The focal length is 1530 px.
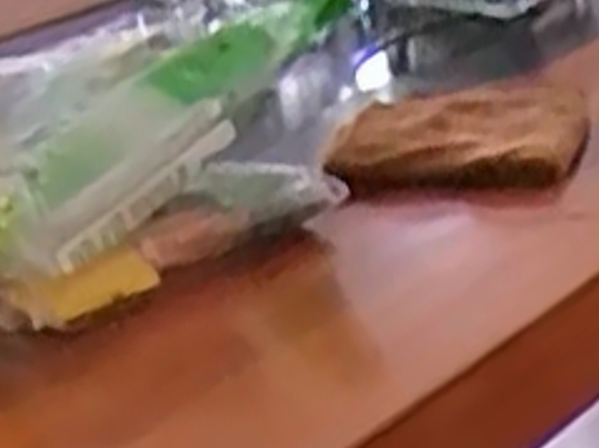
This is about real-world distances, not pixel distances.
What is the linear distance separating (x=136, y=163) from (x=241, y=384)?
0.414 feet

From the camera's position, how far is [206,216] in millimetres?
736

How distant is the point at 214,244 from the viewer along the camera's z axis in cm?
73.6

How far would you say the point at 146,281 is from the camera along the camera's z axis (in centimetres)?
71.1

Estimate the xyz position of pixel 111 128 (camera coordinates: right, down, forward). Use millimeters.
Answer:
(-86, -44, 705)

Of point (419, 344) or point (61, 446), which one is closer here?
point (61, 446)

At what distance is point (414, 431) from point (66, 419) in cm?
13.9

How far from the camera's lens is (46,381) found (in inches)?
25.51

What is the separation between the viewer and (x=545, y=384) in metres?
0.643

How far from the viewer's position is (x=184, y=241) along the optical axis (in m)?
0.730

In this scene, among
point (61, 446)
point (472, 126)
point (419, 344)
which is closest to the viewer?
point (61, 446)

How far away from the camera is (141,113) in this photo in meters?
0.722

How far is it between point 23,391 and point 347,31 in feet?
1.961

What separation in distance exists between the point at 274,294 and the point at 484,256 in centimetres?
10.2

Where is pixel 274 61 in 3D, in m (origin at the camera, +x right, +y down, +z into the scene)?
(-0.013, -0.082, 0.767)

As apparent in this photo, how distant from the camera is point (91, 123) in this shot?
2.288 feet

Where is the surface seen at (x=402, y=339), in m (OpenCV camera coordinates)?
(0.046, 0.051, 0.680)

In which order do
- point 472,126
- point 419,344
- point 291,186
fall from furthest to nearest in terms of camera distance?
point 472,126, point 291,186, point 419,344

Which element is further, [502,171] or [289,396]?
[502,171]

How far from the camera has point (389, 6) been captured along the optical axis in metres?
1.174

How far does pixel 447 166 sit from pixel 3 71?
0.235 m

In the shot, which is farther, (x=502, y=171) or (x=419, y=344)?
(x=502, y=171)

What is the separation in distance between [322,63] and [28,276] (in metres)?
0.513
